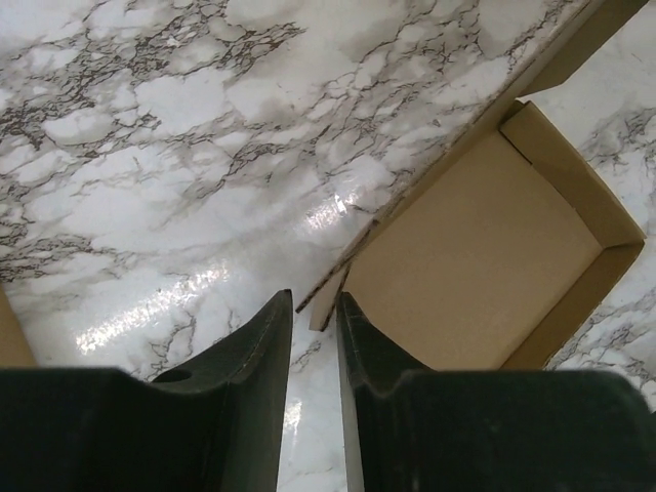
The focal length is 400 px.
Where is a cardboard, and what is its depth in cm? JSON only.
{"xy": [488, 272], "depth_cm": 29.2}
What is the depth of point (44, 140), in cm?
24.9
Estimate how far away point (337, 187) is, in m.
0.280
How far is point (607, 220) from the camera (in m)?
0.294
